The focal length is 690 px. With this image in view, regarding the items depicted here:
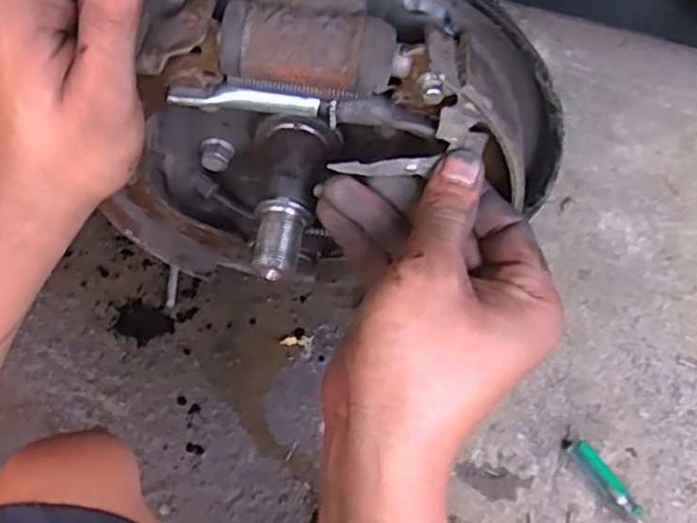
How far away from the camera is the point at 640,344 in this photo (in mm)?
867

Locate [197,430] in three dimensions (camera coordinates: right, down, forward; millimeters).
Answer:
(-169, 187, 753)

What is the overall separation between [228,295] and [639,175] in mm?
577

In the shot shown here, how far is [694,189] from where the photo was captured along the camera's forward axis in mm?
973

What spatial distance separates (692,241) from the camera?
0.936 m

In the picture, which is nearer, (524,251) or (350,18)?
(350,18)

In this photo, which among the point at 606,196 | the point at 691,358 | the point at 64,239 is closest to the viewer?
the point at 64,239

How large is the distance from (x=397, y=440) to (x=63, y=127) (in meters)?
0.165

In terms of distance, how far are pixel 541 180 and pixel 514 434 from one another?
0.528 metres

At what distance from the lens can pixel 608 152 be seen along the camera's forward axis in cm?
100.1

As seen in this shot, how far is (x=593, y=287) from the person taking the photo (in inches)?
35.24

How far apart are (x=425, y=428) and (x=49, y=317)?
672 millimetres

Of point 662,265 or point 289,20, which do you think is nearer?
point 289,20

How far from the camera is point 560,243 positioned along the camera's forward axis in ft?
3.041

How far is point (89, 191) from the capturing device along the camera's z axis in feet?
0.870

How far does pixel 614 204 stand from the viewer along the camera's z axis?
0.954 meters

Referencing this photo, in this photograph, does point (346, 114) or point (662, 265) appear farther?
point (662, 265)

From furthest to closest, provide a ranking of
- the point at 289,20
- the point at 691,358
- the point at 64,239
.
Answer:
the point at 691,358 > the point at 64,239 > the point at 289,20

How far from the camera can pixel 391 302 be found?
25.0cm

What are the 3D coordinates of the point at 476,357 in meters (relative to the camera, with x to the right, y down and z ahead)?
(0.044, 0.034, 0.253)

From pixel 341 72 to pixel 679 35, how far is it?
1010 millimetres

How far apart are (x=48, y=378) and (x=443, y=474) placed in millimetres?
639

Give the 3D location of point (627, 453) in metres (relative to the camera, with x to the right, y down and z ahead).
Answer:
(0.301, 0.210, 0.803)
